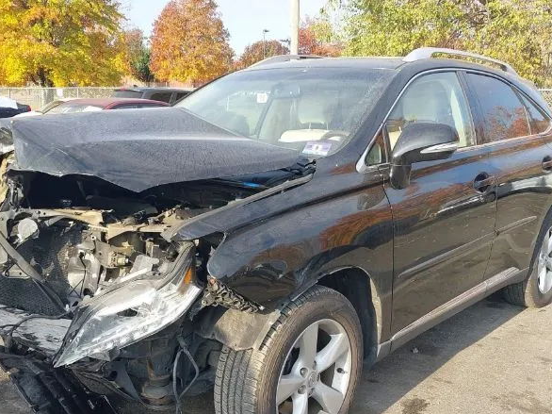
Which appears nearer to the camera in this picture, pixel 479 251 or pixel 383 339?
pixel 383 339

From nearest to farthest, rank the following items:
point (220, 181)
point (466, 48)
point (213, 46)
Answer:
point (220, 181) → point (466, 48) → point (213, 46)

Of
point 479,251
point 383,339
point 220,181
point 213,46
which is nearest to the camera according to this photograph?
point 220,181

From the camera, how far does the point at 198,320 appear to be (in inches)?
104

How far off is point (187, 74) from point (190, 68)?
1.50ft

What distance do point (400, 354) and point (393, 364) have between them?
7.4 inches

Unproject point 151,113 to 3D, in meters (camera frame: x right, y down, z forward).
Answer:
(-0.75, -0.56, 3.63)

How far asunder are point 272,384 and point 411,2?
15555 millimetres

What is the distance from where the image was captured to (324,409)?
9.77ft

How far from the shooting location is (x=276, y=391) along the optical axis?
103 inches

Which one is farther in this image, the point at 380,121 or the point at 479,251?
the point at 479,251

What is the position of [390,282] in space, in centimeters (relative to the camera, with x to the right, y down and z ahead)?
(60, 40, 319)

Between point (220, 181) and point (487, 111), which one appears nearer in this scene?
point (220, 181)

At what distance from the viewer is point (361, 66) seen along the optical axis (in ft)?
12.6

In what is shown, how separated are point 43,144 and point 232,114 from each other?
4.75 feet

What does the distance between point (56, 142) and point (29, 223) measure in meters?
0.54

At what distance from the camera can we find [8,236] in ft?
10.2

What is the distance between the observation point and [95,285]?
2922 millimetres

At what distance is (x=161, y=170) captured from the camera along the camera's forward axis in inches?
101

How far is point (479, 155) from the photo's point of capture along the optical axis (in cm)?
398

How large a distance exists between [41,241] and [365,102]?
1918 millimetres

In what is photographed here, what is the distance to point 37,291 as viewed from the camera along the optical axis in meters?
2.98

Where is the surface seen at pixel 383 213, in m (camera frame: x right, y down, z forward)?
(0.54, 0.04, 3.09)
